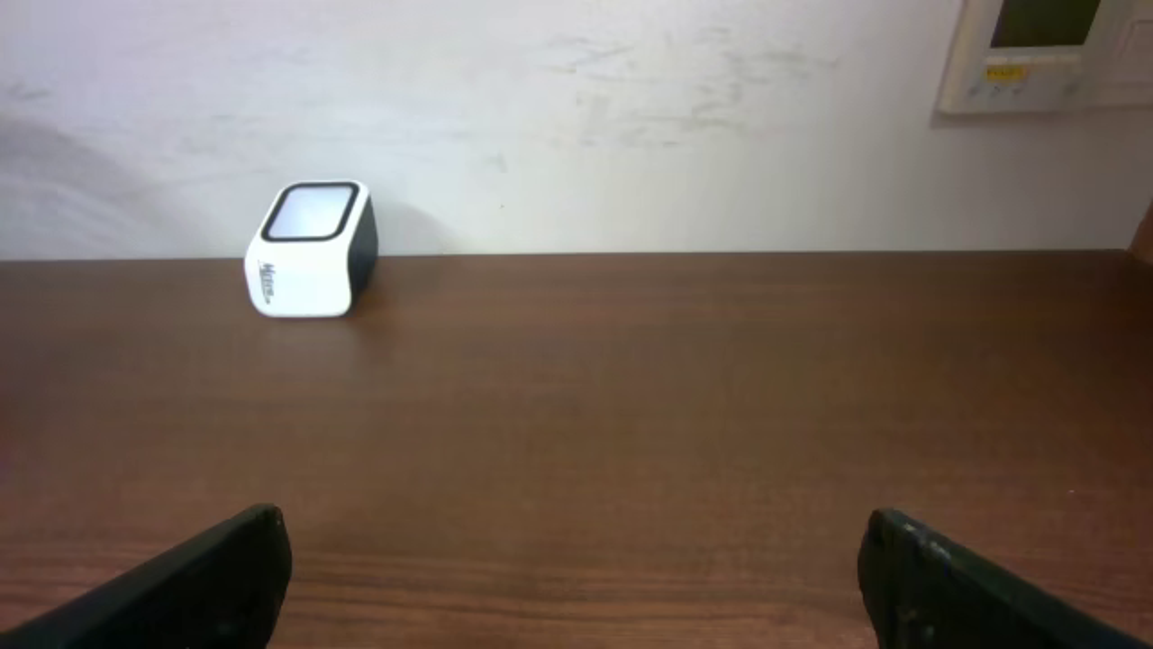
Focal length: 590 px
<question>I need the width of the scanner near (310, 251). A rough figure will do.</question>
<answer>Somewhere near 5 inches.</answer>
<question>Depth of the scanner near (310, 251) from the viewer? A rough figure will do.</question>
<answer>The depth is 20 inches.</answer>
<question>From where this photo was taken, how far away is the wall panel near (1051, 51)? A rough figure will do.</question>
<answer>The depth is 20 inches.</answer>
